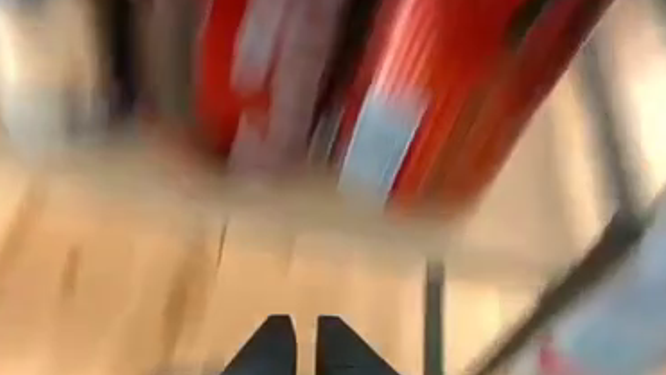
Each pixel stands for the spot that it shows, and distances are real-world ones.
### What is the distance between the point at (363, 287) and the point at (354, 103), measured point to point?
about 199 millimeters

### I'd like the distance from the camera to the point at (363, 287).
about 354 millimeters

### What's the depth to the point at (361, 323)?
about 339 millimeters

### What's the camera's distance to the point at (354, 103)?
about 174 millimeters

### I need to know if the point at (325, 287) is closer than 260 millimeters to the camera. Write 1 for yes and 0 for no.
0

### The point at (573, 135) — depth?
about 485 millimeters

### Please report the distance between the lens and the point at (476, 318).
about 355 millimeters

